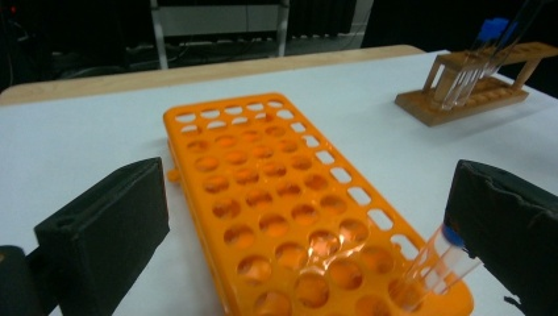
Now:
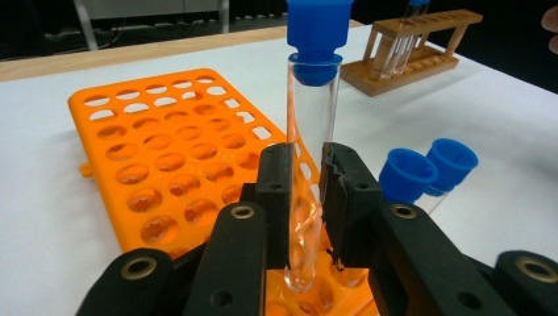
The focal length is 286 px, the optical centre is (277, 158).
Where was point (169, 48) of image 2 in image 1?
[237, 68]
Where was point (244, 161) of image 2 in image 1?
[309, 181]
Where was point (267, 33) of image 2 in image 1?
[327, 57]
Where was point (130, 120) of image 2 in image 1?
[213, 136]
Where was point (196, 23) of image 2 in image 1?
[255, 41]
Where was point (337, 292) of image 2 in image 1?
[394, 314]
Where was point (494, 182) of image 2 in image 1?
out of view
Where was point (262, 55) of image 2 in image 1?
[322, 80]
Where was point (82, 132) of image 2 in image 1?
[174, 144]
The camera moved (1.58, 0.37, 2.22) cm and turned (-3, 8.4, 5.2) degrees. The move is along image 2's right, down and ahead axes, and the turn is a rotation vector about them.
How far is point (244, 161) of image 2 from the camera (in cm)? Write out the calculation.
In image 1: (309, 181)
Lens distortion: small
Without the rotation = (309, 181) rotated by (3, -8.4, -5.2) degrees = (268, 165)
Disparity in x = 268 - 244 = 24 px
Pixels from centre = 268 - 277 = -9 px
Depth = (focal length × move right - pixels from centre × move ahead) / disparity = (286 × 1.58 - (-9) × 2.22) / 24 = (451.88 - (-19.98)) / 24 = 471.86 / 24 = 19.7 cm
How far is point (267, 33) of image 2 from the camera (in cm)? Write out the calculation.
In image 1: (327, 57)
Lens distortion: small
Without the rotation = (327, 57) rotated by (3, -8.4, -5.2) degrees = (275, 39)
Disparity in x = 275 - 267 = 8 px, too small to triangulate
Depth by eye ≈ 56.1 cm
